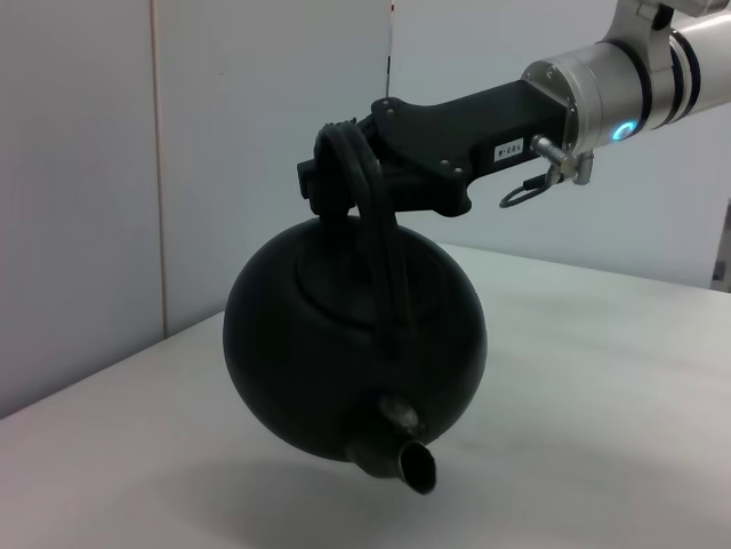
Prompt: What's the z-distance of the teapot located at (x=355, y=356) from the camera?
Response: Around 29 centimetres

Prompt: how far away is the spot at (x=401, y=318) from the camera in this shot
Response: Around 29 centimetres

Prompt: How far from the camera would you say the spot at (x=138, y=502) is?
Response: Around 37 centimetres

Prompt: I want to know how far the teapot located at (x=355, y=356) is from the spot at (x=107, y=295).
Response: Around 29 centimetres

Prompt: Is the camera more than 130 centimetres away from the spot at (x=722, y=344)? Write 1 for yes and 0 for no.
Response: 0

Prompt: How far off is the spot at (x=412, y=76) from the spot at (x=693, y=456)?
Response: Around 56 centimetres

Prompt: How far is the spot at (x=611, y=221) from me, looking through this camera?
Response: Around 79 centimetres

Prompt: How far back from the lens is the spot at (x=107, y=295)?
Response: Around 51 centimetres

